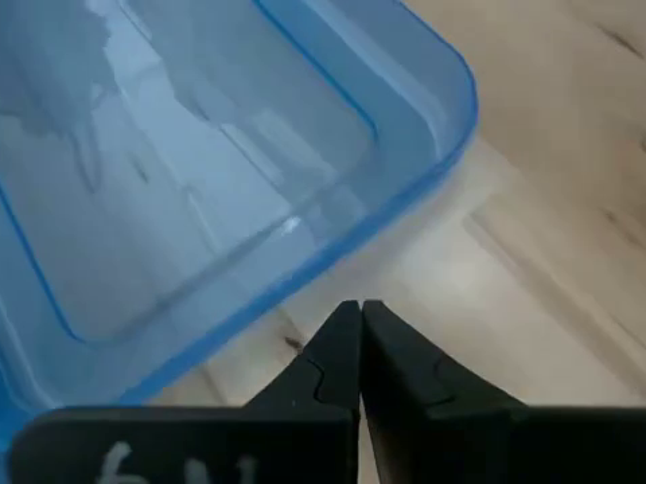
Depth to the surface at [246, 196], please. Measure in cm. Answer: 12.3
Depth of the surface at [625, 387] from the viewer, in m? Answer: 0.095
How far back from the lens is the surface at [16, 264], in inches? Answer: 5.2
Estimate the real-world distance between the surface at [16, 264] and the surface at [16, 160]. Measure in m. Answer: 0.037
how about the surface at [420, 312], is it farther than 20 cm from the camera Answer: No.
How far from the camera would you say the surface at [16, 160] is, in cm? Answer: 14.3
